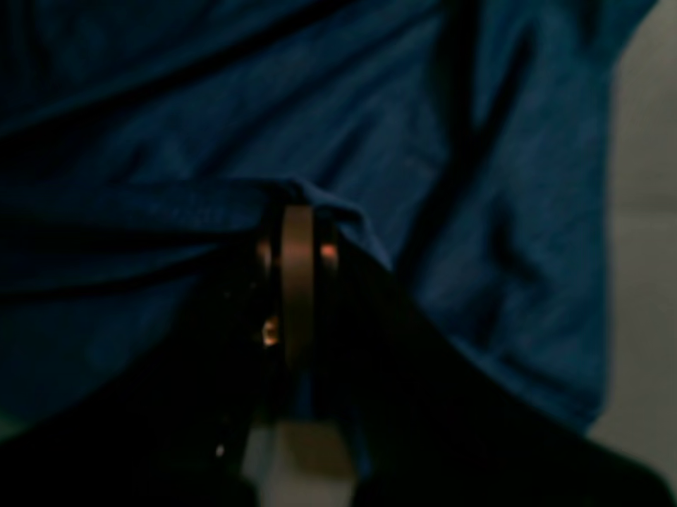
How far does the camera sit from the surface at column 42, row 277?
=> 16.4 cm
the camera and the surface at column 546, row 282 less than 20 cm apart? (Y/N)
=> Y
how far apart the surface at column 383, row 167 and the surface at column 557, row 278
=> 7.9 cm
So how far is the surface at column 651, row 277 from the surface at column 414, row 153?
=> 10.2 cm
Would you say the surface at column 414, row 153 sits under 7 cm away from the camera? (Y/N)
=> N
